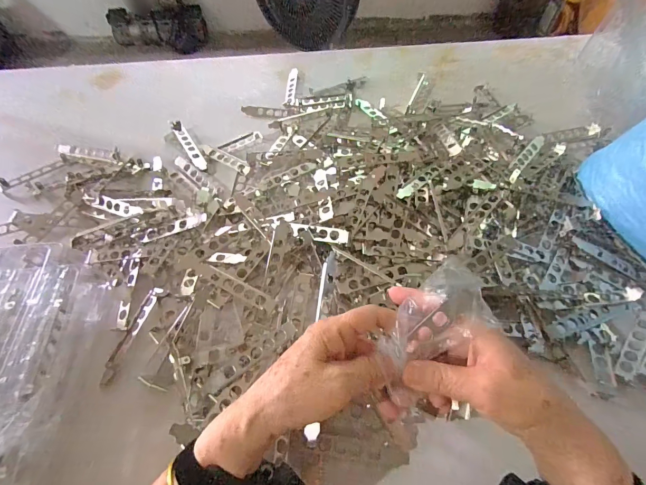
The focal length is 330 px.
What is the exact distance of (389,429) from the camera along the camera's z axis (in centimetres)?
34.6

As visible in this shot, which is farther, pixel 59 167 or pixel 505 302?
pixel 59 167

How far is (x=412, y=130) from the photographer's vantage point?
0.589m

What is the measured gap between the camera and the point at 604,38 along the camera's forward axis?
0.620 m

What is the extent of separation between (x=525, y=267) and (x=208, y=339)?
1.362 feet

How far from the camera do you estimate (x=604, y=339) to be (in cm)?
39.1

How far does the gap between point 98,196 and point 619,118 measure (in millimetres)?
850

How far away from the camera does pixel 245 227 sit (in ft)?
1.547

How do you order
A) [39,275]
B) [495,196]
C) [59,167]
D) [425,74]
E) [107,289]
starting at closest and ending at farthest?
[39,275]
[107,289]
[495,196]
[59,167]
[425,74]

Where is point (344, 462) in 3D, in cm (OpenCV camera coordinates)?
(2.2, 22.0, 33.5)

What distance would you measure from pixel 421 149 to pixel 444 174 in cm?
7.0

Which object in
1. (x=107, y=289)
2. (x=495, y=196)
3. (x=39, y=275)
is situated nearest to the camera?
(x=39, y=275)

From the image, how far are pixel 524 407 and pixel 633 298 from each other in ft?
0.958

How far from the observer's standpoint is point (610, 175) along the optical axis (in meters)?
0.429

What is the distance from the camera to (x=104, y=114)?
0.653 meters

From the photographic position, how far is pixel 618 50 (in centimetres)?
58.8

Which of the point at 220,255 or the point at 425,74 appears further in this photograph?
the point at 425,74

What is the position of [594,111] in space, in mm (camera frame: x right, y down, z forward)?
(482, -233, 594)

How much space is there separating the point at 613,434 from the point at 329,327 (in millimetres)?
345

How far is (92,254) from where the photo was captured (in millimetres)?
453

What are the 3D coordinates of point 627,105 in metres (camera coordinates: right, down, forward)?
(0.500, -0.224, 0.549)

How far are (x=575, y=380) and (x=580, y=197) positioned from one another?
0.823 feet

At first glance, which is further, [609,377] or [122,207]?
[122,207]
